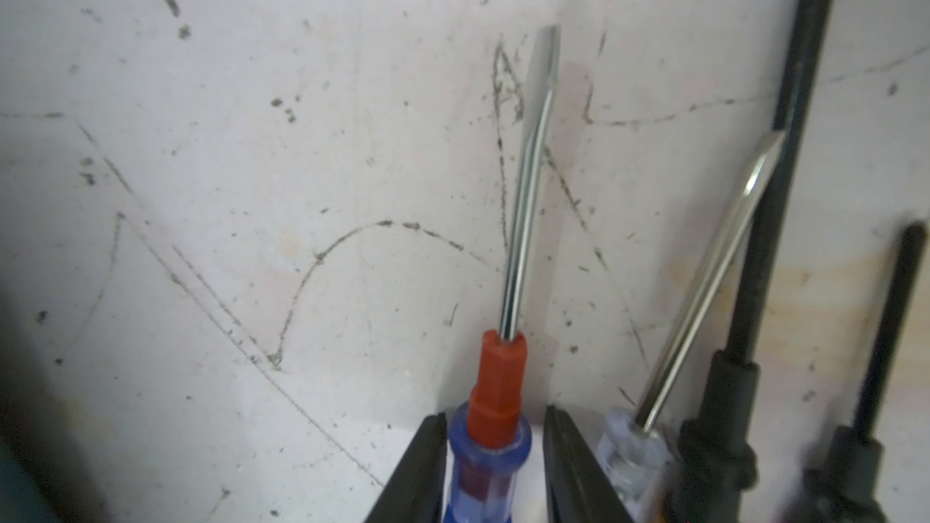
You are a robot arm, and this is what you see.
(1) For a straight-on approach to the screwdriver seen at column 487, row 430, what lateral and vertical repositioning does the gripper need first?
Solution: That's 1 mm to the left and 14 mm up.
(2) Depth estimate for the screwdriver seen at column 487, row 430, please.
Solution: Its depth is about 81 mm.
